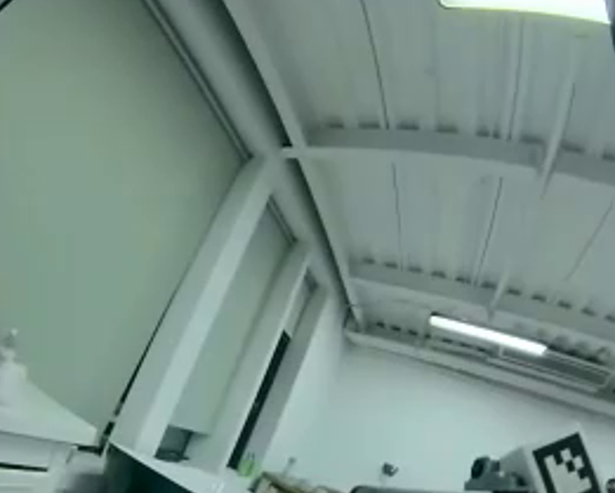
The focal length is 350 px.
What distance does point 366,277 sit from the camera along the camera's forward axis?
3.614 metres

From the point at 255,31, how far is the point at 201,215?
103.8cm

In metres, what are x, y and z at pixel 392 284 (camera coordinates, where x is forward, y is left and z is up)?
(3.522, -0.832, -0.349)

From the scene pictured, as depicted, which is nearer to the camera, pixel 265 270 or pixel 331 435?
pixel 265 270

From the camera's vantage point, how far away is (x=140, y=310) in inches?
67.50

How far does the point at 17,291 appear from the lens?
1096mm

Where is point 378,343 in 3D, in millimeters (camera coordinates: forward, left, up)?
(4398, -915, -1180)

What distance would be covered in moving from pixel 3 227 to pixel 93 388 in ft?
2.940

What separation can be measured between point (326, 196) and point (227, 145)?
2.893 ft

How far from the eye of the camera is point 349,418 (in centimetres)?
409.1

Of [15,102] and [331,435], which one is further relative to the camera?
[331,435]

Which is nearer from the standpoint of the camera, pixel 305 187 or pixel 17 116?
pixel 17 116

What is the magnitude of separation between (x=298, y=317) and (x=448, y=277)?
1532 millimetres

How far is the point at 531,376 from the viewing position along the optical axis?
3783 millimetres

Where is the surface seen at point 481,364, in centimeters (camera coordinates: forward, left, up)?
(394.9, -209.8, -127.8)

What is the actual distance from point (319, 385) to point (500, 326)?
211.8 centimetres

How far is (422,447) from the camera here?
12.485 ft

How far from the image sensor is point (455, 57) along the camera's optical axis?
1.788 metres

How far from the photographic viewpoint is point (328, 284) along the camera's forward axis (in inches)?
146.56

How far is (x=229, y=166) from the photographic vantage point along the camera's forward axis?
228.4 centimetres

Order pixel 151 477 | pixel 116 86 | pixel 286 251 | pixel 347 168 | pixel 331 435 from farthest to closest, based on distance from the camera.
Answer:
1. pixel 331 435
2. pixel 286 251
3. pixel 347 168
4. pixel 116 86
5. pixel 151 477

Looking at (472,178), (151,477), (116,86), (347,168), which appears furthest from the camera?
(347,168)

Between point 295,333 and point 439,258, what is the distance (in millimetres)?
1548
